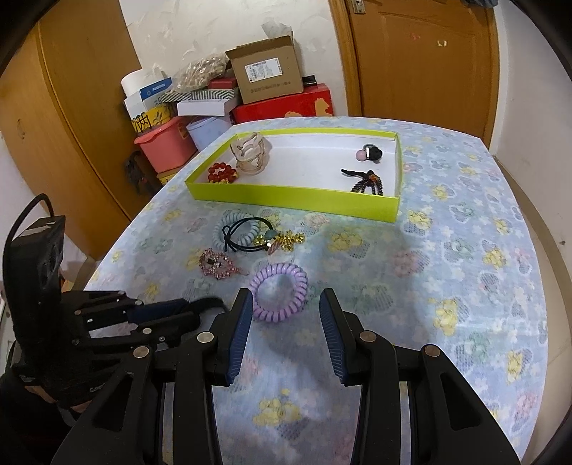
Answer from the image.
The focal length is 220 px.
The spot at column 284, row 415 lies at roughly 0.116 metres from the camera.
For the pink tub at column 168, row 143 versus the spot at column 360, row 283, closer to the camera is the spot at column 360, row 283.
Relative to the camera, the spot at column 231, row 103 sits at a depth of 0.707 metres.
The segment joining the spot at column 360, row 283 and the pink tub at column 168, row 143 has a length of 0.917 metres.
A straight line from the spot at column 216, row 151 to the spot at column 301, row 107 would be 0.590 metres long.
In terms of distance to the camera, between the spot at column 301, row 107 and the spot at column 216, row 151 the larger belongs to the spot at column 301, row 107.
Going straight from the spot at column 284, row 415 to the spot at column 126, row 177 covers 0.990 metres.
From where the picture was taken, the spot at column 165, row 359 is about 0.067 metres away.
